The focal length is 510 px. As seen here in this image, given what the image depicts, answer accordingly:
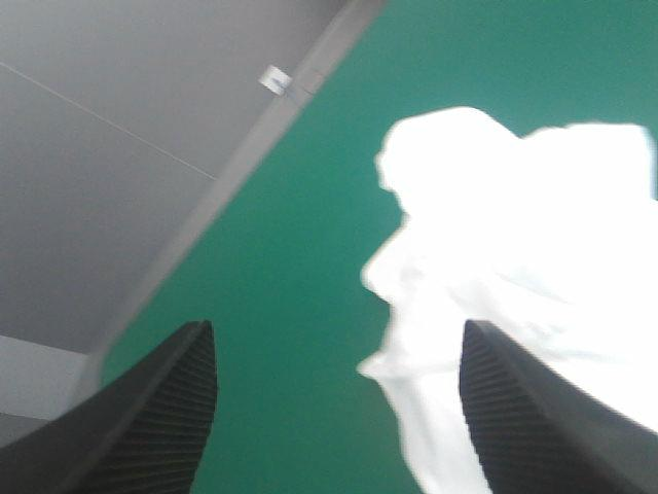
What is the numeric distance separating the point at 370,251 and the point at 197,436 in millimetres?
283

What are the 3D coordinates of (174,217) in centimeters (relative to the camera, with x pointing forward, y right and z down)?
(209.9, -63.3, -2.3)

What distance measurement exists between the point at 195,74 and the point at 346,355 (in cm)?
157.4

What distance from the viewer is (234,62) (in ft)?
5.765

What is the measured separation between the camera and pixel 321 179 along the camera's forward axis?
47.1cm

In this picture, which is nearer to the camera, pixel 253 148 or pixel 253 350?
pixel 253 350

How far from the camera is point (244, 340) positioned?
451 mm

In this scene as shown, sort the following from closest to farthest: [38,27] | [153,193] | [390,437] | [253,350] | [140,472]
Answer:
[140,472] → [390,437] → [253,350] → [38,27] → [153,193]

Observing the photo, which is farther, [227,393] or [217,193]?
[217,193]

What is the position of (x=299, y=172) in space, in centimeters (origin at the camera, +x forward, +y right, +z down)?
(50.3, -2.8, -5.1)

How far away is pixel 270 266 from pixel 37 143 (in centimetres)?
157.6

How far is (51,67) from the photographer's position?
1.569 meters

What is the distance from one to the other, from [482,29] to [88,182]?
1764 millimetres

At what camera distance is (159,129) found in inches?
71.30

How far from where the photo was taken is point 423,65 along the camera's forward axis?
44.0cm

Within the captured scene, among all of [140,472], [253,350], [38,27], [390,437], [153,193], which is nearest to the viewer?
[140,472]

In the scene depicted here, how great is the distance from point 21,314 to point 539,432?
2.463m

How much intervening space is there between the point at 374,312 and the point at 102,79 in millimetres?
1580

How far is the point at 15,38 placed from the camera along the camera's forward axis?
58.50 inches

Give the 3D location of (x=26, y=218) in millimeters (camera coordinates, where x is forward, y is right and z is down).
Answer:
(1867, -1098, -17)

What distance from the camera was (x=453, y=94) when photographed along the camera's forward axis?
0.396 metres

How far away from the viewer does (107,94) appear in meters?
1.676
